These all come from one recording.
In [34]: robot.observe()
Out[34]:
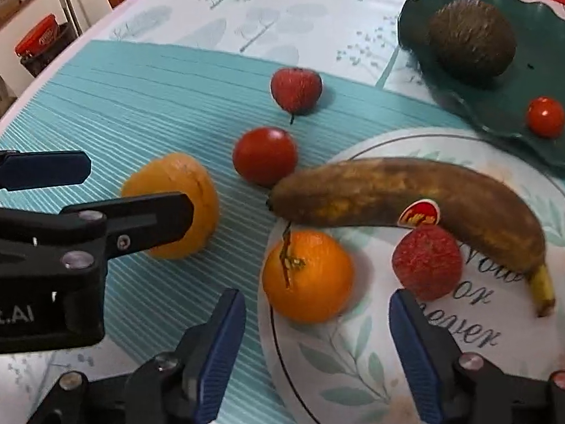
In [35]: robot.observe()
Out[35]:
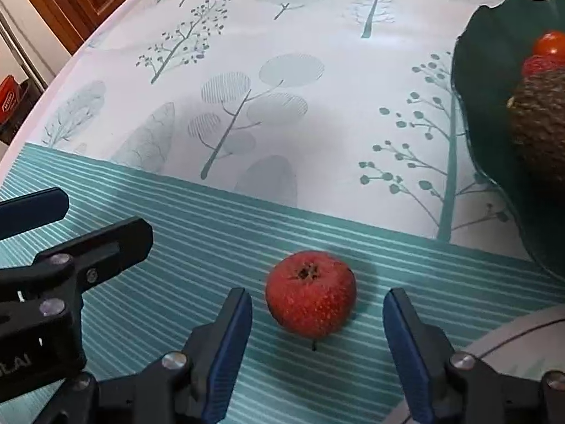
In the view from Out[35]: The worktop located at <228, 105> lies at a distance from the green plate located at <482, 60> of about 15.4cm.
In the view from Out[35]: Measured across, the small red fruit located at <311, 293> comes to 3.3cm.
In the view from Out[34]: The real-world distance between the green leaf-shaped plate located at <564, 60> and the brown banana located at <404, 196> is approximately 25.1cm.
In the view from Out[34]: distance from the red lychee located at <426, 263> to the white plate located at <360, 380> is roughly 6.1cm
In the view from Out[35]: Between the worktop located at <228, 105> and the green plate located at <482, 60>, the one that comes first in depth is the green plate.
